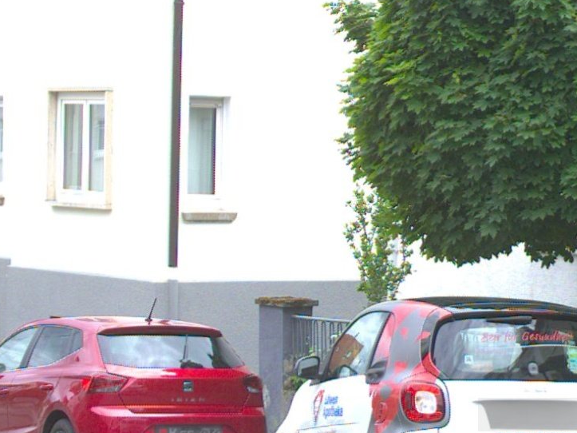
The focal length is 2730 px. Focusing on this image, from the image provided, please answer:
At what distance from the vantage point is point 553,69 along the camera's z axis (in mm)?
21010

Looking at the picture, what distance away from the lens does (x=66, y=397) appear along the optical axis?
22160 mm

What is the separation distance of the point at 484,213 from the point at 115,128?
1106cm

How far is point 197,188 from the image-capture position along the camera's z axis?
102ft

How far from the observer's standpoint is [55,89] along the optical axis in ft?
111

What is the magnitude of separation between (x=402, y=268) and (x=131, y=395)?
17.3 ft

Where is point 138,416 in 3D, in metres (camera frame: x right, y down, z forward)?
(-1.17, 1.56, 21.49)

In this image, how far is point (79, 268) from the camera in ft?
108

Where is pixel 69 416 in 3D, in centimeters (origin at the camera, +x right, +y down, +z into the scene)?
(-177, 160, 2213)

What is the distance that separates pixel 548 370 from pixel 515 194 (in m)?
5.70

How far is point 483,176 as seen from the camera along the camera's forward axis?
21507mm

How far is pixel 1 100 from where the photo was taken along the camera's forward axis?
37.4 m

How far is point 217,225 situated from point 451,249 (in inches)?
331

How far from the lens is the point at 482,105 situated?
21362 mm

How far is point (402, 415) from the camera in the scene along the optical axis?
1586 cm

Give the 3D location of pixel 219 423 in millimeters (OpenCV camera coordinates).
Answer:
(-543, 1625, 21684)

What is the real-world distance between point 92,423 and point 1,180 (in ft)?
52.0

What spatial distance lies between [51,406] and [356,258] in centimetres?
1035
